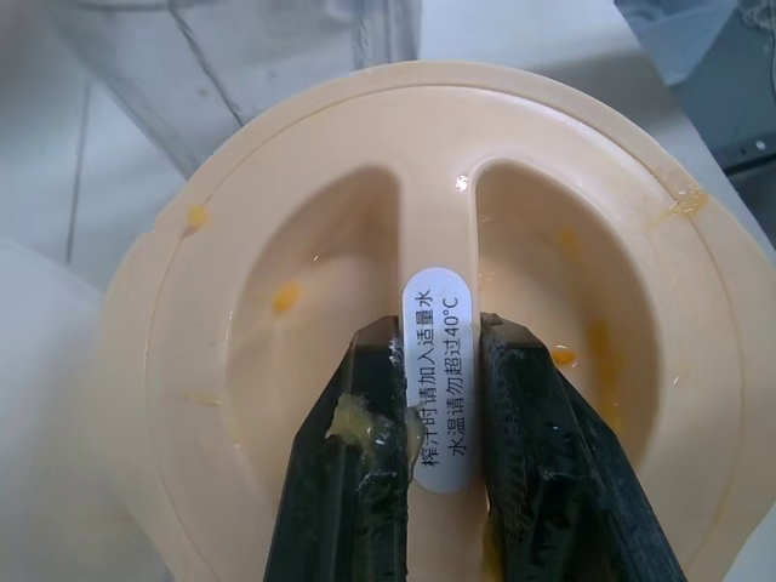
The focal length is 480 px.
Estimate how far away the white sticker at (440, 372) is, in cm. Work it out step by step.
Physical span ≈ 4.1 cm
Edges: (434, 268), (448, 492)
Span in pixels = √((448 − 434)² + (492 − 268)²) = 224 px
Distance from the camera = focal length × physical span ÷ span in pixels = 480 × 4.1 ÷ 224 = 8.8 cm
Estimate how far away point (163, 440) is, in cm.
9.3
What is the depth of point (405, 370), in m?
0.09
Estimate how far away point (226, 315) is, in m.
0.10
